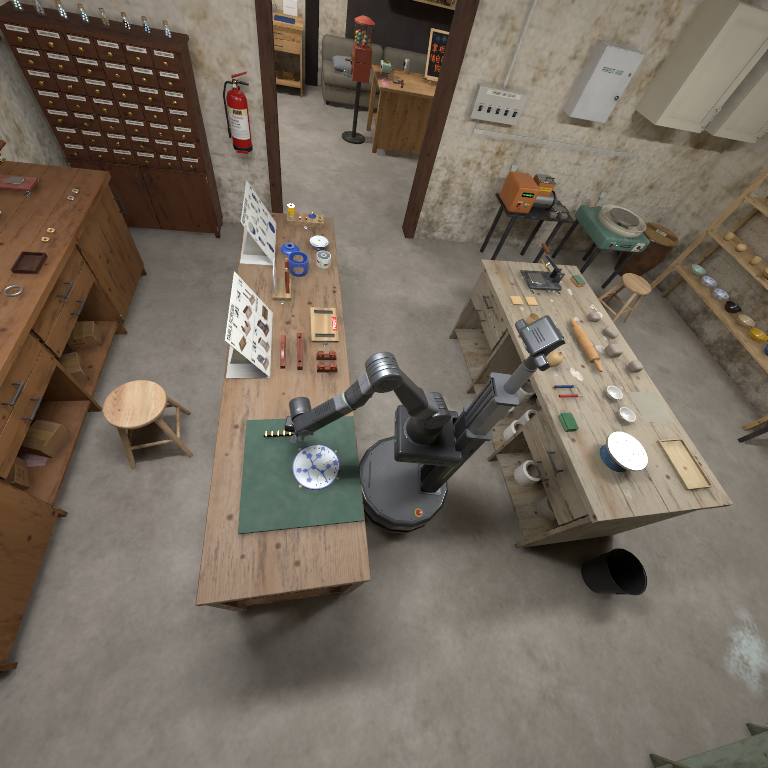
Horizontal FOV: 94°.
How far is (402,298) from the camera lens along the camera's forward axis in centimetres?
336.7

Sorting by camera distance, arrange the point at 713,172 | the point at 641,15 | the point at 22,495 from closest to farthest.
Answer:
the point at 22,495 < the point at 641,15 < the point at 713,172

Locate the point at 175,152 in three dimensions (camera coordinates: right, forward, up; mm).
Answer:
(-1598, 2709, 1774)

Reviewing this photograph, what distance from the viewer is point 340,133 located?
5.095 metres

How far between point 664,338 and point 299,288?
3.883 m

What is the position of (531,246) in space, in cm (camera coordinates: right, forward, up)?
(179.0, 428.9, 166.8)

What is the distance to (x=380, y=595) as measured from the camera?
196.6cm

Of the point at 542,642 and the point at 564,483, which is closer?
the point at 564,483

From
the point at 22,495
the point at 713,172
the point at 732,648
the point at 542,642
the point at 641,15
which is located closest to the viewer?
the point at 22,495

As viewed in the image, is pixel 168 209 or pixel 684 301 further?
pixel 684 301

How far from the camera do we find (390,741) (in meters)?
1.645

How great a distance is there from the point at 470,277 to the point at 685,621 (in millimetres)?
3173

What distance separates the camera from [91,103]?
7.910 ft

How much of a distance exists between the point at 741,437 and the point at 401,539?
3207mm

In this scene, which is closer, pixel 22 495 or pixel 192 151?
pixel 22 495

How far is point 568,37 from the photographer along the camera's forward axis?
8.822 ft

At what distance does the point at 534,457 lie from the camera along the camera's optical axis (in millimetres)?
2018

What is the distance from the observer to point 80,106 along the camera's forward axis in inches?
94.75

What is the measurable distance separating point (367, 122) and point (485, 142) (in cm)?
285.1

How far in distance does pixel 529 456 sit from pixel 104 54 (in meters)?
3.793

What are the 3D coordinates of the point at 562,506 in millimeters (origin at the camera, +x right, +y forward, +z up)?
(912, 1806, -626)

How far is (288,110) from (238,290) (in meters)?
5.134

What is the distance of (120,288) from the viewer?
8.128 feet
